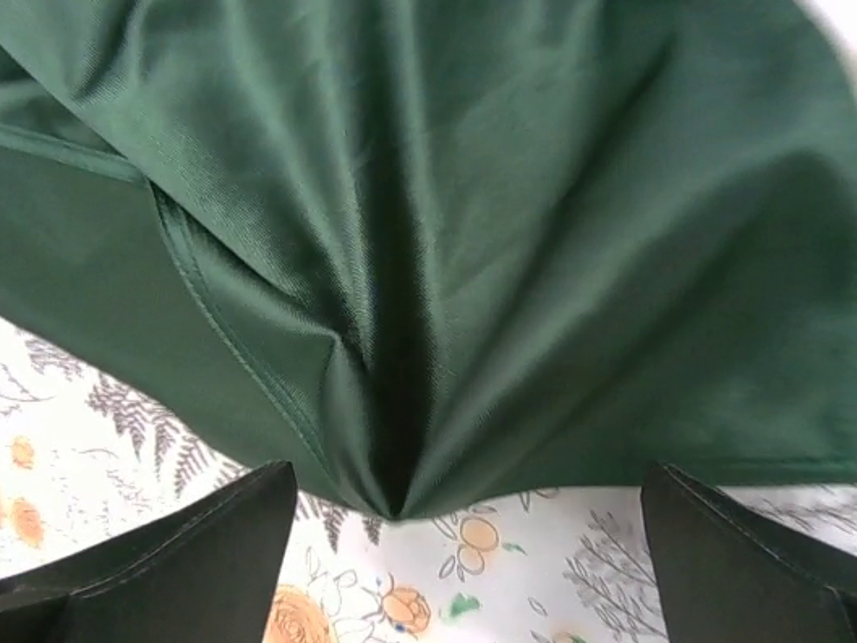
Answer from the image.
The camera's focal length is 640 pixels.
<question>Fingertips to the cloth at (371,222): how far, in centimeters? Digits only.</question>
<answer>8.2</answer>
